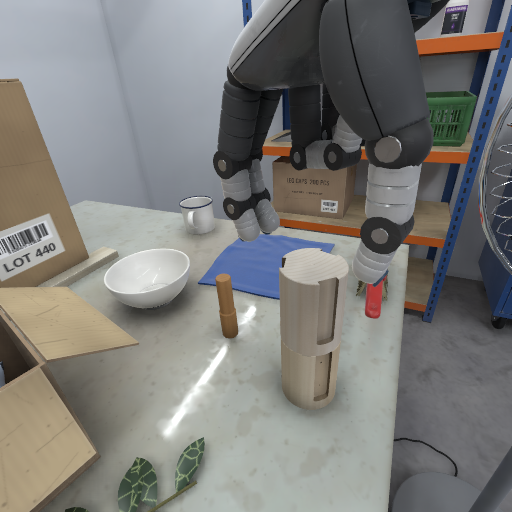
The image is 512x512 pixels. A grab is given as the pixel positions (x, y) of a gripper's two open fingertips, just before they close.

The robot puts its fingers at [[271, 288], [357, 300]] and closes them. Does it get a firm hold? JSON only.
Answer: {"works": true}

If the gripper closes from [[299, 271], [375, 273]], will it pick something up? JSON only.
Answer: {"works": false, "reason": "finger_hits_object"}

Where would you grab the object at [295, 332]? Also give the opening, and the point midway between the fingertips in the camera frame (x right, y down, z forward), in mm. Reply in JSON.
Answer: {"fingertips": [[271, 286], [357, 291]], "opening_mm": 90, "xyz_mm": [61, 35, 326]}

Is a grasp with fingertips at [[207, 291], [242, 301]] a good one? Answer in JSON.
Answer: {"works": true}

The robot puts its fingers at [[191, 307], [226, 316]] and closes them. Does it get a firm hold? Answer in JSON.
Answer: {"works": false, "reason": "misses"}

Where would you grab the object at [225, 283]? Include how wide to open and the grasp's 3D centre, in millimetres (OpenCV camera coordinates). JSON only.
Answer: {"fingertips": [[210, 297], [240, 293]], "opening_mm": 44, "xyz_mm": [-45, 59, 456]}

